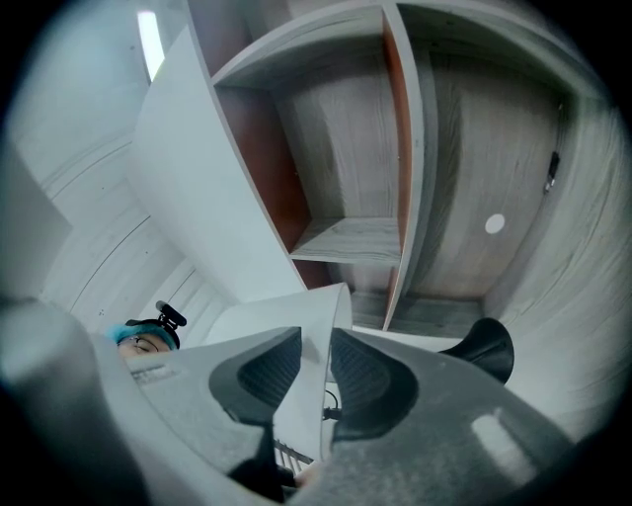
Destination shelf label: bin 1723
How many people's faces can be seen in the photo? One
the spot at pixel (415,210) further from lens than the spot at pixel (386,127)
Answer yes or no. No.
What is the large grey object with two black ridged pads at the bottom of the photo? It is a gripper with two jaws.
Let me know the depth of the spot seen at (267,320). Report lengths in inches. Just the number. 5.3
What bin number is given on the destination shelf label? The destination shelf label gives bin 1723.
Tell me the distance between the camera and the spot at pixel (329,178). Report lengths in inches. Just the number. 11.4
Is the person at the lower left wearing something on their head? Yes
